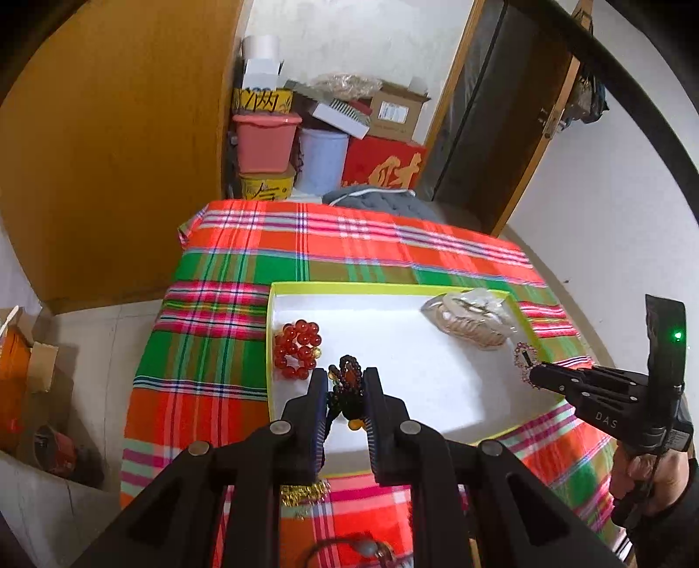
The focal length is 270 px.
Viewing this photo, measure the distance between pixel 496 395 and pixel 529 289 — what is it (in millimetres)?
248

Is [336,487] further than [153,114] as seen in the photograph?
No

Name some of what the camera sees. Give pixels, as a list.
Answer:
- red bead bracelet [298, 348]
- dark bead bracelet [346, 385]

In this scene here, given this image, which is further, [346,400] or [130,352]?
[130,352]

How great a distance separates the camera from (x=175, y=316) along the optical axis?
20.2cm

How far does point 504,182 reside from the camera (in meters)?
1.572

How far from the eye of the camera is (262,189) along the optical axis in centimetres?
80.9

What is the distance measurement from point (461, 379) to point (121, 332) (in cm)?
92.7

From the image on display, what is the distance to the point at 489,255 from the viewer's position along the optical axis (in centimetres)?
40.7

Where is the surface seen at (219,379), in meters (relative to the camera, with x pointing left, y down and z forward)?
(0.095, 0.055, 0.179)

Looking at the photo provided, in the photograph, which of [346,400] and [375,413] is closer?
[375,413]

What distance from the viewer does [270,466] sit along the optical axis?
0.189 feet

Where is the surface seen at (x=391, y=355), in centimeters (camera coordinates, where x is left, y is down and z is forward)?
(-3.9, 4.4, 22.9)

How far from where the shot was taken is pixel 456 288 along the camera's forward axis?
265 millimetres

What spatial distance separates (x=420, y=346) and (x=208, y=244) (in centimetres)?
25.5

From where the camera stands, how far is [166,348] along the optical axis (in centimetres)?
18.1

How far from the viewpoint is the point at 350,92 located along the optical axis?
2.310ft

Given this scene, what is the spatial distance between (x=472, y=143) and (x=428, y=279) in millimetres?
1792
